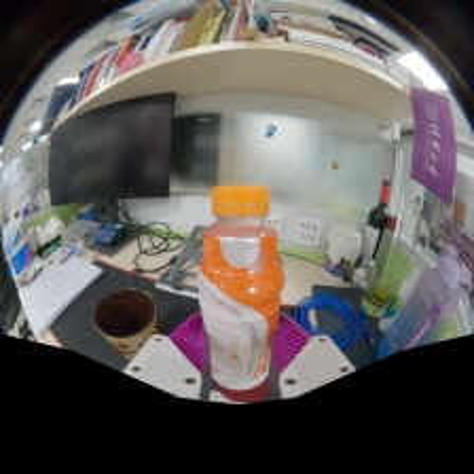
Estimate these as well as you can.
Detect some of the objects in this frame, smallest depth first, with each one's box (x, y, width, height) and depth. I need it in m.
- purple plastic basket: [169, 313, 142, 64]; 0.098 m
- brown cup: [93, 290, 66, 70]; 0.222 m
- blue cable coil: [294, 294, 81, 57]; 0.291 m
- dark wine bottle: [362, 180, 29, 80]; 0.377 m
- white jar: [324, 224, 38, 53]; 0.393 m
- black monitor: [49, 93, 127, 112]; 0.406 m

